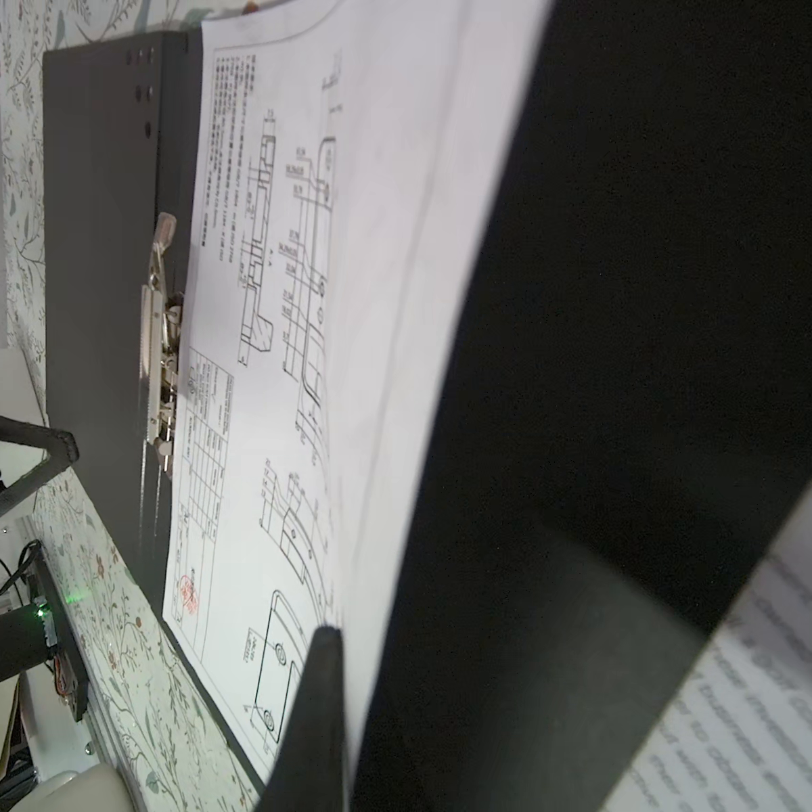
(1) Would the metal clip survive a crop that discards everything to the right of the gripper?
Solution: yes
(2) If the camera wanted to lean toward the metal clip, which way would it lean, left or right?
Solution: left
